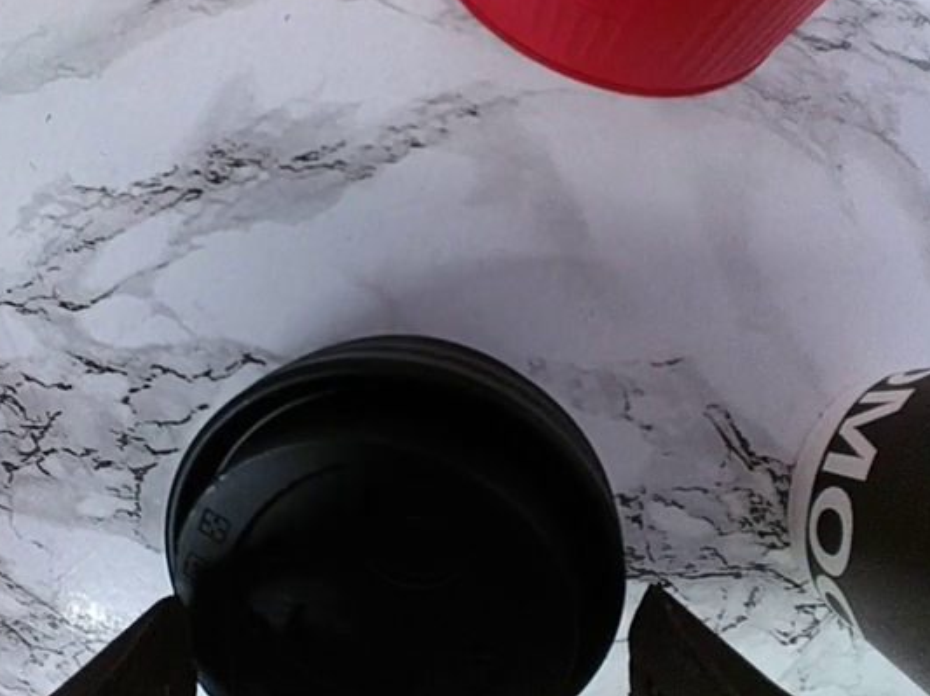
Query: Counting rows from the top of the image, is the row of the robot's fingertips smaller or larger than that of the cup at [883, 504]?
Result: Larger
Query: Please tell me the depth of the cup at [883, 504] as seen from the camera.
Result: 87 mm
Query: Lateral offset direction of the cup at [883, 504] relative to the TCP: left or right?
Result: Right
